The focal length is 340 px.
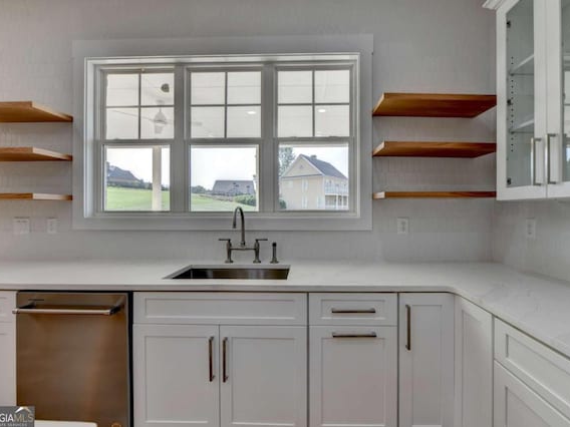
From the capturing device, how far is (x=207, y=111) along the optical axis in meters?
2.50

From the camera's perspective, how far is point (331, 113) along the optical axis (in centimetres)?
244

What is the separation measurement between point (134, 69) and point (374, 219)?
2051 mm

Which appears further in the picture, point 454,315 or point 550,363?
point 454,315

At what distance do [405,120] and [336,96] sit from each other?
1.69ft

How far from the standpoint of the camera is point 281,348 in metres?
1.68

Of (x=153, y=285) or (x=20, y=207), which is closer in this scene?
(x=153, y=285)

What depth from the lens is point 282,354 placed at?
1681 millimetres

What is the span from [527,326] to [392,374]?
2.45ft

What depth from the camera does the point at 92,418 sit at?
1.73m

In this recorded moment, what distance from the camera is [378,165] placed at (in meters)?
2.31

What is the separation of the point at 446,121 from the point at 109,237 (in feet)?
8.11

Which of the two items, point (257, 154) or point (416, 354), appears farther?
point (257, 154)

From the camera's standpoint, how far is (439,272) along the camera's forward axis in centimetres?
196

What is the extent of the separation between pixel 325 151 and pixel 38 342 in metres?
2.01

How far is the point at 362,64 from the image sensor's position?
2306mm

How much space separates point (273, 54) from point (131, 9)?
1065 mm

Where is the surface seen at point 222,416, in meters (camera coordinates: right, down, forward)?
(-0.31, 1.01, 1.71)

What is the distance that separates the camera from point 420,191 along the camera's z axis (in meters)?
2.12

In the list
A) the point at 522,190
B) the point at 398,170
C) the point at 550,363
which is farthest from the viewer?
the point at 398,170

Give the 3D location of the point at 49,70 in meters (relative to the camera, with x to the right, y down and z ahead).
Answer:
(-1.68, -1.02, 2.47)

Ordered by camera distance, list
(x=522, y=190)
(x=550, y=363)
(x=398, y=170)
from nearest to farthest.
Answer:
(x=550, y=363)
(x=522, y=190)
(x=398, y=170)

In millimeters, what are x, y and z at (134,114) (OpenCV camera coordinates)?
(-1106, -730, 2539)
